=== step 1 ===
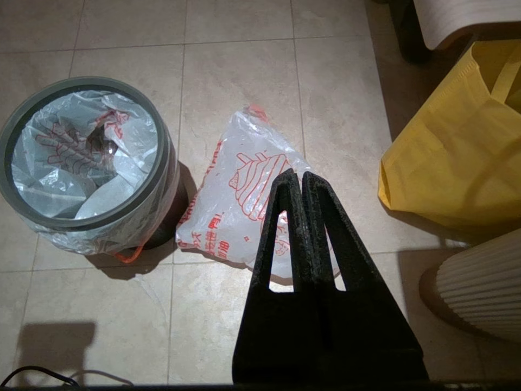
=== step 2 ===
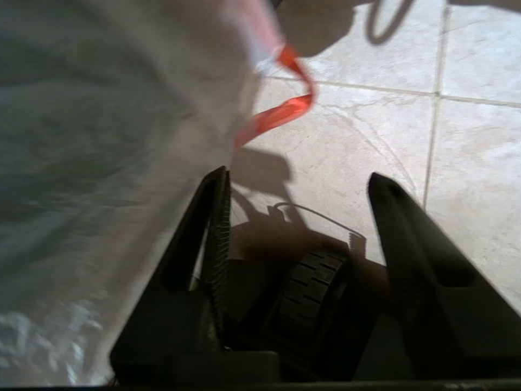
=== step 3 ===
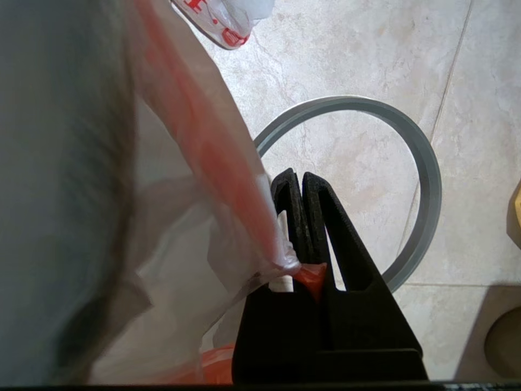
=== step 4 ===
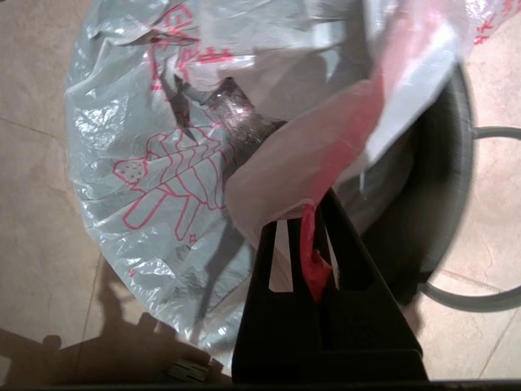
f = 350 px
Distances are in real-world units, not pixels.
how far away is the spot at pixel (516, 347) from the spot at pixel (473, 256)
About 16.1 cm.
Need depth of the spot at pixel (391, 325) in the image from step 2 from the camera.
About 47.3 cm.
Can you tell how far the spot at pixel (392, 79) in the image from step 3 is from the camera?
About 36.3 cm.
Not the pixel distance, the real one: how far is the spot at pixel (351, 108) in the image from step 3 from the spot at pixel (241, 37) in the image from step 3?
About 13.2 cm.
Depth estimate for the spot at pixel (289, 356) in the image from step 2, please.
About 42.7 cm.
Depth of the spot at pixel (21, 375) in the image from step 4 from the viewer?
About 62.6 cm.
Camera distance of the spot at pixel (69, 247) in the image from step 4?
About 56.8 cm.
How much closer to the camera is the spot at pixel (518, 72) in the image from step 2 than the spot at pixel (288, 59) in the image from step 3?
11.5 cm.
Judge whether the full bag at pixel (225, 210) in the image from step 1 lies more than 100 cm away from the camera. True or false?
False.
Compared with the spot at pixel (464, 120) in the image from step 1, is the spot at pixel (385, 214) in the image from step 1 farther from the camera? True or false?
True.
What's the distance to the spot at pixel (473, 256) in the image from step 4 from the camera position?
About 48.4 cm.
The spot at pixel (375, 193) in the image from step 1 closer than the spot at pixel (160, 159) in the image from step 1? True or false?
False.
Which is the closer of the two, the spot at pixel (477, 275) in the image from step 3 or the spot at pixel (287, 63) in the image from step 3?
The spot at pixel (287, 63) in the image from step 3.
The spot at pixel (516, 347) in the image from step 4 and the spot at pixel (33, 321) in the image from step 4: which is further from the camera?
The spot at pixel (33, 321) in the image from step 4.
